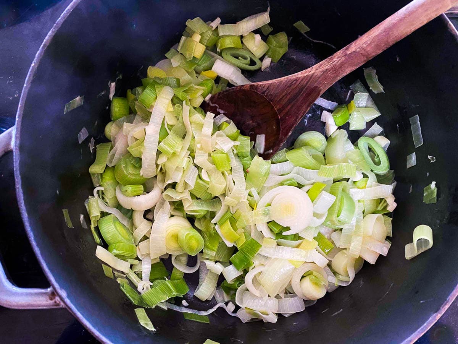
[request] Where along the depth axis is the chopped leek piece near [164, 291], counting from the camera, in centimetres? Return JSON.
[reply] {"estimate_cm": 29.8}
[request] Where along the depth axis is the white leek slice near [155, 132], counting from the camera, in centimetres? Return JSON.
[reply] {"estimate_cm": 29.3}
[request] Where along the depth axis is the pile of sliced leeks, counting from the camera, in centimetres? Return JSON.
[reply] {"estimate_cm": 29.8}
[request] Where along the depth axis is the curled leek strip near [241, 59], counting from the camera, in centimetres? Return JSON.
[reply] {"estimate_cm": 33.3}
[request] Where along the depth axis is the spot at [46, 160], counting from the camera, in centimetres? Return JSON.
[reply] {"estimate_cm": 26.7}
